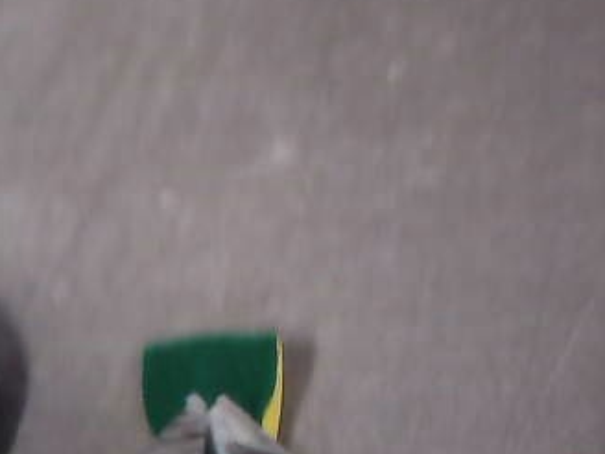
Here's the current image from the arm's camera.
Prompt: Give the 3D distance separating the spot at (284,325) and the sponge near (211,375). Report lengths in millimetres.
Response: 61 mm.

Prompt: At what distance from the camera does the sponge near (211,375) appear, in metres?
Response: 0.378 m.

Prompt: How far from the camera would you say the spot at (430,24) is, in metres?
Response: 0.542 m.

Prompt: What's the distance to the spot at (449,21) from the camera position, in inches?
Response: 21.3 in.

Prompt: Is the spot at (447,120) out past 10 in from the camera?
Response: Yes.

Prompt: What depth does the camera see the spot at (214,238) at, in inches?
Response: 18.7 in.

